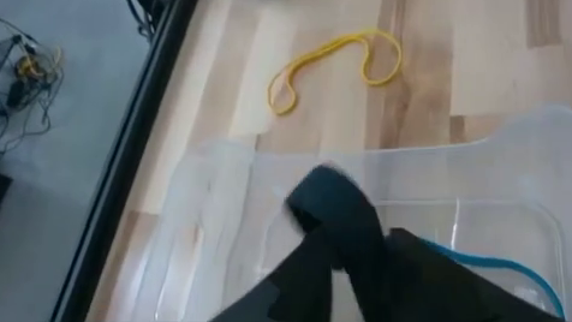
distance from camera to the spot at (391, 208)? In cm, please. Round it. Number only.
23
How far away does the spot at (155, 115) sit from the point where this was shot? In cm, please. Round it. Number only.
39
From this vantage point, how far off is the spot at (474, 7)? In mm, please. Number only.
258
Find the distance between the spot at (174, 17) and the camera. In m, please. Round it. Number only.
0.42
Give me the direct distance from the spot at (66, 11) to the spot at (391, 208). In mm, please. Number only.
3339
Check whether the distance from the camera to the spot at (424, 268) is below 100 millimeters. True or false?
True.
